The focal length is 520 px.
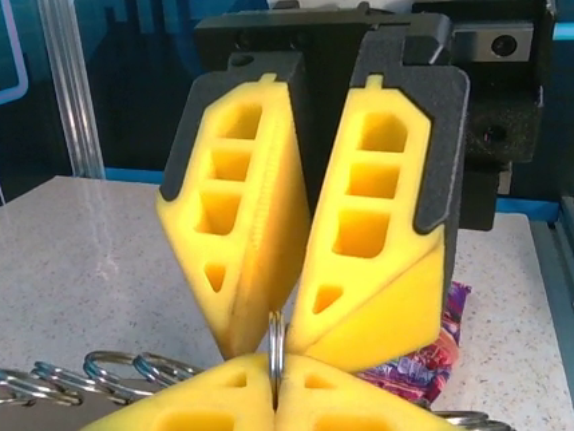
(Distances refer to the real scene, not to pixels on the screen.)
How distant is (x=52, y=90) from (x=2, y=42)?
11.5 centimetres

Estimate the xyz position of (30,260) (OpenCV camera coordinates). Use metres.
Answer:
(-0.295, 0.051, 0.588)

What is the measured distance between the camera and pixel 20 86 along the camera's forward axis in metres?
0.747

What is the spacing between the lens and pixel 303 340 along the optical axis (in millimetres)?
95

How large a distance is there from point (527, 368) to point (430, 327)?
0.347m

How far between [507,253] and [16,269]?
0.535 meters

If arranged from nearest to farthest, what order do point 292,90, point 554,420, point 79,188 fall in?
1. point 292,90
2. point 554,420
3. point 79,188

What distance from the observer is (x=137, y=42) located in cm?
77.2

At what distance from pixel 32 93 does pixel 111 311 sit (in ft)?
1.473

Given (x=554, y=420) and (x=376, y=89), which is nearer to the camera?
(x=376, y=89)

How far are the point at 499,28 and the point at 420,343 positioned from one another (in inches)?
3.08

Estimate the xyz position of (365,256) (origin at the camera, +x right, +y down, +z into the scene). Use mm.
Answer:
(16, 8, 109)

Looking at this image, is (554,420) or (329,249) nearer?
(329,249)

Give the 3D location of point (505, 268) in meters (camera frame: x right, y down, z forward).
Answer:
(0.220, 0.053, 0.535)

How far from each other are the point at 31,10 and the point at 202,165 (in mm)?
785

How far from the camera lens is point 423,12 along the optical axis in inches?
5.36

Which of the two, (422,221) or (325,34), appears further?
(325,34)

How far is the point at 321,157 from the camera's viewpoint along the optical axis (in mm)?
153

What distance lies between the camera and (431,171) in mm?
103

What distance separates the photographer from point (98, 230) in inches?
25.55

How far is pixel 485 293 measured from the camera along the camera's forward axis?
496 millimetres

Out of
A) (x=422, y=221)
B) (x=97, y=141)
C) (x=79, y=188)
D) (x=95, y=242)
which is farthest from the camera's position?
(x=97, y=141)

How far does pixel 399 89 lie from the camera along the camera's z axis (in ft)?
0.374
